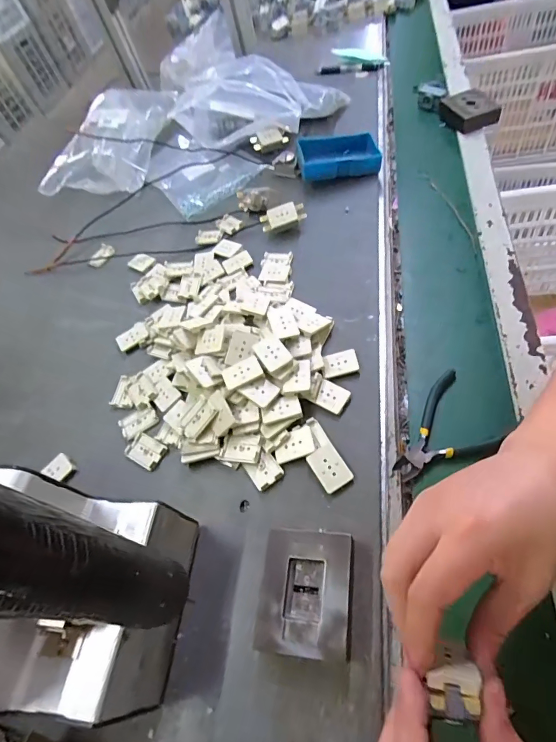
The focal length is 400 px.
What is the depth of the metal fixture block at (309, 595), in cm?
30.3
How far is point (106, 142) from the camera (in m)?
0.67
